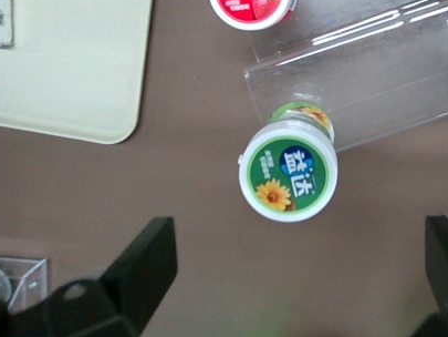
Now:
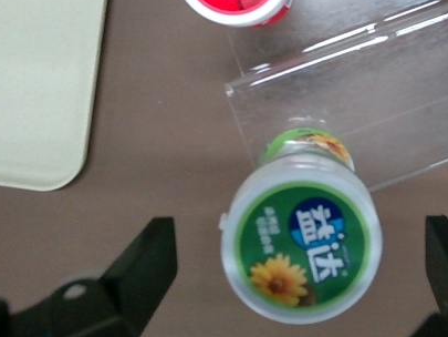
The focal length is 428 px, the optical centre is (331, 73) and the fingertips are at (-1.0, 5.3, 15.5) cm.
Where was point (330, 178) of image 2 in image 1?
[305, 135]
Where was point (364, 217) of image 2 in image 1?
[325, 159]
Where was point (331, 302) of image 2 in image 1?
[305, 209]
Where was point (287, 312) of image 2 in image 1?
[278, 213]
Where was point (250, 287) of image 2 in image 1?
[256, 198]
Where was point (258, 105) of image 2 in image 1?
[266, 85]
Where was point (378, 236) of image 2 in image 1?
[335, 171]
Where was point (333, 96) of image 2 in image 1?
[321, 80]
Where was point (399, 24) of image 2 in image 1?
[370, 28]
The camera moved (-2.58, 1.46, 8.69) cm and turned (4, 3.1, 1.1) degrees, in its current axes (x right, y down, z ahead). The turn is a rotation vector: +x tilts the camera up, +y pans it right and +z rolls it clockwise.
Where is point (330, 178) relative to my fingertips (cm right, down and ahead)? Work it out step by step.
Match in image 1: (305, 135)
Lens distortion: small
Corrected for the turn = (305, 135) rotated by (-4, -3.1, -1.1) degrees = (283, 167)
Shift in x = 283 − 330 = -47 px
Pixels from centre = 283 − 331 = -48 px
Depth = (focal length × move right − pixels from centre × move ahead) / shift = (428 × (-2.58) − (-48) × 8.69) / (-47) = (-1104.24 − (-417.12)) / (-47) = -687.12 / (-47) = 14.6 cm
Right of the camera = (x − centre x) × depth / focal length = (330 − 331) × 14.6 / 428 = 0.0 cm
Down from the camera = (y − centre y) × depth / focal length = (178 − 73) × 14.6 / 428 = 3.6 cm
Offset = (right, down, depth) − fingertips = (0.0, 3.6, 14.6) − (-1.0, 5.3, 15.5) = (1.0, -1.7, -0.9) cm
Between the fingers? no
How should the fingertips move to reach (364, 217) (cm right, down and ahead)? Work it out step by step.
Match in image 1: (325, 159)
Lens distortion: small
Corrected for the turn = (325, 159) rotated by (-4, -3.1, -1.1) degrees = (303, 191)
Shift in x = 303 − 364 = -61 px
Pixels from centre = 303 − 331 = -28 px
Depth = (focal length × move right − pixels from centre × move ahead) / shift = (428 × (-2.58) − (-28) × 8.69) / (-61) = (-1104.24 − (-243.32)) / (-61) = -860.92 / (-61) = 14.1 cm
Right of the camera = (x − centre x) × depth / focal length = (364 − 331) × 14.1 / 428 = 1.1 cm
Down from the camera = (y − centre y) × depth / focal length = (217 − 73) × 14.1 / 428 = 4.7 cm
Offset = (right, down, depth) − fingertips = (1.1, 4.7, 14.1) − (-1.0, 5.3, 15.5) = (2.1, -0.6, -1.4) cm
Between the fingers? maybe
